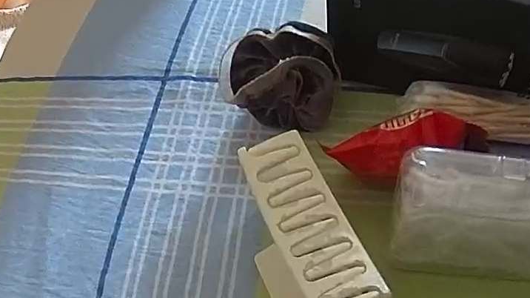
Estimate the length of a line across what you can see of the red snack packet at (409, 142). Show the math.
Real span ≈ 5.3 cm
Edge pixels: (348, 169), (462, 120)
Span in pixels = √((462 − 348)² + (169 − 120)²) = 124 px
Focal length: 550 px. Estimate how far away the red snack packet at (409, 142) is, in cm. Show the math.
Distance = focal length × real span ÷ span in pixels = 550 × 5.3 ÷ 124 = 23.5 cm
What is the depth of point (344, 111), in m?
0.291
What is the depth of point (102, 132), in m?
0.288
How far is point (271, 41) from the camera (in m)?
0.251
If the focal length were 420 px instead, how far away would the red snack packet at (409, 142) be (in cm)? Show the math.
Distance = focal length × real span ÷ span in pixels = 420 × 5.3 ÷ 124 = 18.0 cm
